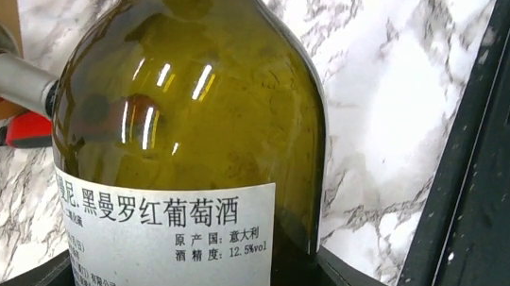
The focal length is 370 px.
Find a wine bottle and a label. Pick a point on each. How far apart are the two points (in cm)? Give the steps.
Wine bottle: at (190, 116), depth ≈ 7.2 cm
Label: at (171, 265), depth ≈ 7.8 cm
Offset in the image plane ≈ 3.0 cm
Depth offset = 7.8 - 7.2 = 0.6 cm
Straight-line distance = √(offset in the image plane² + depth offset²) = √(3.0² + 0.6²) = 3.1 cm
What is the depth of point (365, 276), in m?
0.101
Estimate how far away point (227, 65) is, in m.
0.074
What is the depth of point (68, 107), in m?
0.081
